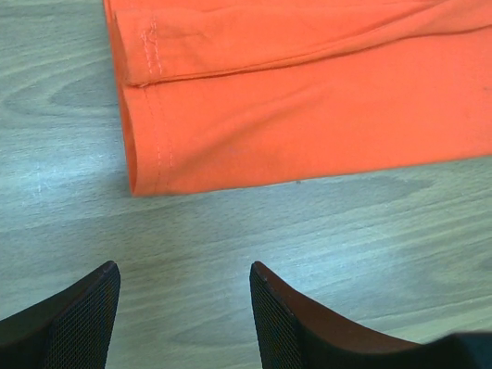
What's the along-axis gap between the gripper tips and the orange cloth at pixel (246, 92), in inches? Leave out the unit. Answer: 4.0
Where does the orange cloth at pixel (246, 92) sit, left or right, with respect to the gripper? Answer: right
